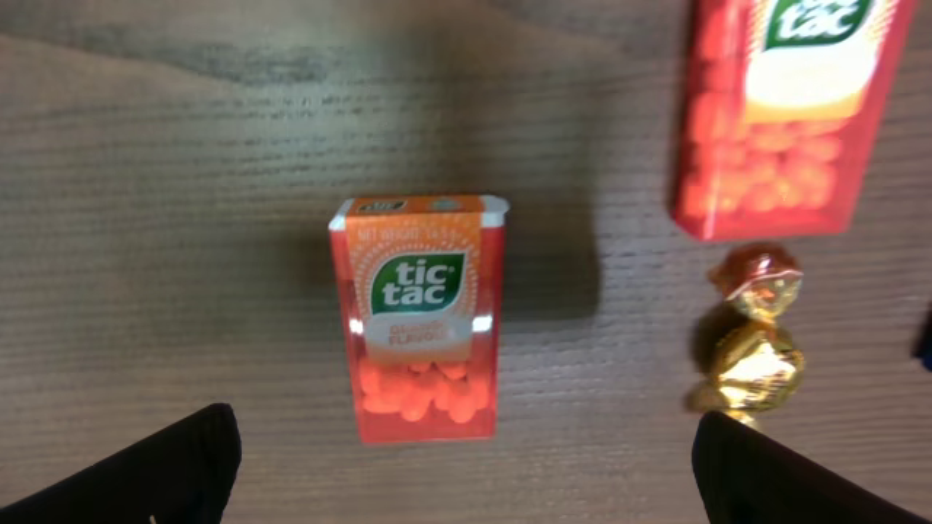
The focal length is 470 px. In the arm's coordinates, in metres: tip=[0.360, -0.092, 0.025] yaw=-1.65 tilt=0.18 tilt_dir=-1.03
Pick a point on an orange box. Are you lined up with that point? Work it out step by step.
Orange box: at (423, 323)
Going straight down, the gripper lands at: (449, 379)
Error right in the picture ~ -0.006 m
Error up in the picture ~ 0.017 m
Picture right, in the arm's axes = (cos(yaw), sin(yaw)) = (cos(-1.65), sin(-1.65)) = (-0.079, -0.997)
Picture up, in the arm's axes = (-sin(yaw), cos(yaw)) = (0.997, -0.079)
Move = error right * picture right + error up * picture up = -0.006 * (-0.079, -0.997) + 0.017 * (0.997, -0.079) = (0.017, 0.005) m
Goal = tip + move = (0.360, -0.092) + (0.017, 0.005) = (0.377, -0.087) m
Length of the move = sqrt(0.017**2 + 0.005**2) = 0.018 m
Lined up (within 0.02 m)? 0.018 < 0.02, so yes
